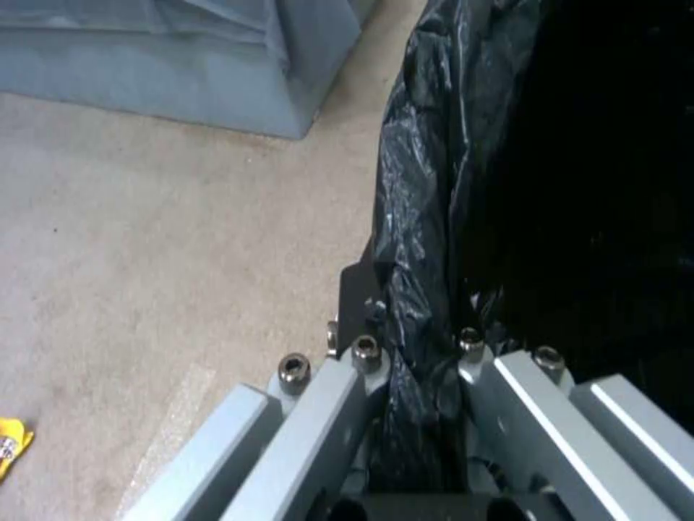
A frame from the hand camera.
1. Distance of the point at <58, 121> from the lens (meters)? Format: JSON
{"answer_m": 0.933}
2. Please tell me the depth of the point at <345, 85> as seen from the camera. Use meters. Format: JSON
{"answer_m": 0.758}
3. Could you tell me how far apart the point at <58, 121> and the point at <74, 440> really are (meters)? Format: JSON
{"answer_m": 0.739}
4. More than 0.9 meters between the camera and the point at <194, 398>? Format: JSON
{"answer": false}
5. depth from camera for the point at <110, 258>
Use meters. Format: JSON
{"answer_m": 0.666}
